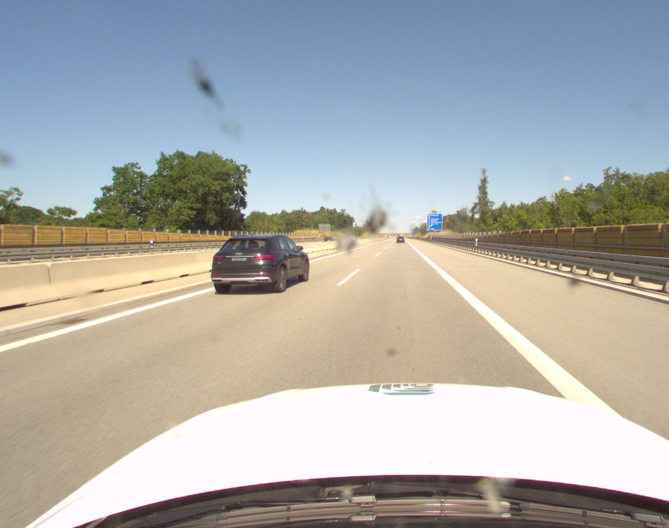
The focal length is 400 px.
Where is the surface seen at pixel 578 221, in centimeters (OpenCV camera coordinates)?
(3797, -640, 5636)

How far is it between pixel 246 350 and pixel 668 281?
32.0ft

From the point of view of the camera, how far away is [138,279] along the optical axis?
40.8 feet

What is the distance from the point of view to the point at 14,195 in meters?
42.8

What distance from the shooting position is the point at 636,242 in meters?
11.6

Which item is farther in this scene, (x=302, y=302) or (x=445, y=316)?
(x=302, y=302)

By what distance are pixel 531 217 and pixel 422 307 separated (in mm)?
45682

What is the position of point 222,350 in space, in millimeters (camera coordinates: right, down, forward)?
(-1412, 1108, 5682)

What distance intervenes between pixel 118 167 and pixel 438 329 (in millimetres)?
60507

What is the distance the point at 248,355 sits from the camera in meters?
5.43

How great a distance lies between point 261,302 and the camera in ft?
31.7

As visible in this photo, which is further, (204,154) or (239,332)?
(204,154)

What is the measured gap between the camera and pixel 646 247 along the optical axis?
11.1 metres

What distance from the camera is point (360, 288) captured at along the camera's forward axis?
455 inches

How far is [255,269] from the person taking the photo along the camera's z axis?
9296 mm

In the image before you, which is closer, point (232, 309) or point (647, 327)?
point (647, 327)

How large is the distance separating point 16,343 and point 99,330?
1014 mm

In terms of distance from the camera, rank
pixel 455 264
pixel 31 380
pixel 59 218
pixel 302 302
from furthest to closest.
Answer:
pixel 59 218 → pixel 455 264 → pixel 302 302 → pixel 31 380

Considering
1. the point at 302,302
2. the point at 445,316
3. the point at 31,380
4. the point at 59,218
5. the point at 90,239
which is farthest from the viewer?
the point at 59,218

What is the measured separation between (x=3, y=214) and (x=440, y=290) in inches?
1825

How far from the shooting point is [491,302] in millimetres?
8426

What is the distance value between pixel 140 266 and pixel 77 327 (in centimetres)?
518

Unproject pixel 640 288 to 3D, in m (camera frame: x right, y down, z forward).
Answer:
(7.76, 0.66, 9.09)
